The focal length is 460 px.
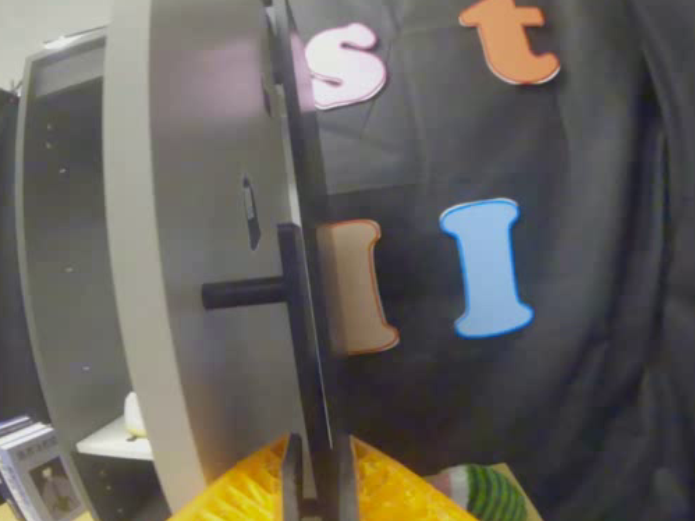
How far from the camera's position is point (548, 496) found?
0.907 m

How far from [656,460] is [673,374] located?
288 mm

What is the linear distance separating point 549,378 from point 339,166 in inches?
26.59

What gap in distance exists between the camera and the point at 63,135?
567mm

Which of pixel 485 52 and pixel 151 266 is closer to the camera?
pixel 151 266

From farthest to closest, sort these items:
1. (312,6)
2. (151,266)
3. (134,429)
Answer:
(312,6), (134,429), (151,266)

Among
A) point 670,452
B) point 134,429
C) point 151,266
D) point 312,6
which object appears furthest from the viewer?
point 312,6

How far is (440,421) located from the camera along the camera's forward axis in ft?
3.015

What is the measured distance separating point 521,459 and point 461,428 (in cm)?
17.8

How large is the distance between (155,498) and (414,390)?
57.2cm

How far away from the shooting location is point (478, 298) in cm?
88.7

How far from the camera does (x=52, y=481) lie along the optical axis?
64.5 cm

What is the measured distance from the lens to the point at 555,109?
32.47 inches

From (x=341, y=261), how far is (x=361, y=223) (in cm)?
9.7

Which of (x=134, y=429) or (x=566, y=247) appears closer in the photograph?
(x=134, y=429)

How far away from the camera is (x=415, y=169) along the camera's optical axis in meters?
0.897

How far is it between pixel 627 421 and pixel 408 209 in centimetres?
76.2

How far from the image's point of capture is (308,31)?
942 millimetres

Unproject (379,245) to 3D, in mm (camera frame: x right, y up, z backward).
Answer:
(65, 34, -926)

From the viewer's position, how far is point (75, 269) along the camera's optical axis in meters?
0.575

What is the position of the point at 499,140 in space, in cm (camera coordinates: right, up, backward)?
(30.7, 27.6, -85.5)

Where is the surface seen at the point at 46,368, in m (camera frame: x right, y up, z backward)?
(-0.376, -0.158, -0.470)

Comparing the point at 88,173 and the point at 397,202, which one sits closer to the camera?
the point at 88,173
